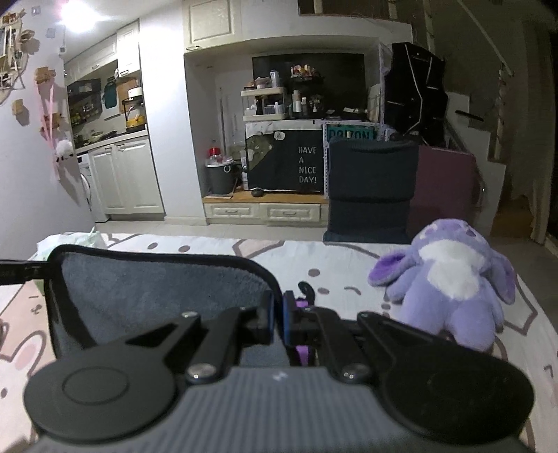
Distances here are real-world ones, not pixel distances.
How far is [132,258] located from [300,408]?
196 mm

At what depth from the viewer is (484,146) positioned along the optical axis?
147.0cm

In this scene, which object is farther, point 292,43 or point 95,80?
point 95,80

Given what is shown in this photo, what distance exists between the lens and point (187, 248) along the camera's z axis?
504 millimetres

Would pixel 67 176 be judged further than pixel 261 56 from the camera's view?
No

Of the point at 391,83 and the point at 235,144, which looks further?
the point at 235,144

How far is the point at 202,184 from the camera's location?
2.146m

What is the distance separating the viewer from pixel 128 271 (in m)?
0.192

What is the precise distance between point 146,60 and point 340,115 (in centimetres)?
171.7

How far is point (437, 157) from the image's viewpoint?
1.402 meters

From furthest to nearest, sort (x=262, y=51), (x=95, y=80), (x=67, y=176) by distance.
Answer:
(x=95, y=80) > (x=262, y=51) > (x=67, y=176)

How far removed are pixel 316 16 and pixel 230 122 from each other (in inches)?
50.05

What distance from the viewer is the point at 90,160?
2.162m

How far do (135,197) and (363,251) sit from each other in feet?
8.176

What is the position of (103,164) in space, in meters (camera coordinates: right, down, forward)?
(-1.833, -0.750, 2.163)

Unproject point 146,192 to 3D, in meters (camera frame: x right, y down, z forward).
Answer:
(-1.298, -0.428, 2.266)

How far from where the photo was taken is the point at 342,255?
0.454 meters

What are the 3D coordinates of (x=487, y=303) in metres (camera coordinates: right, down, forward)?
(0.253, 0.082, 0.234)

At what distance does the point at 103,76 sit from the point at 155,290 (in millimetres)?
3331

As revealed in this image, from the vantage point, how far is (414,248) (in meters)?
0.375

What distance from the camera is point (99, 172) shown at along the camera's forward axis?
2218 mm

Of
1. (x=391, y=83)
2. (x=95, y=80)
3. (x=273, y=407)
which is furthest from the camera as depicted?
(x=95, y=80)
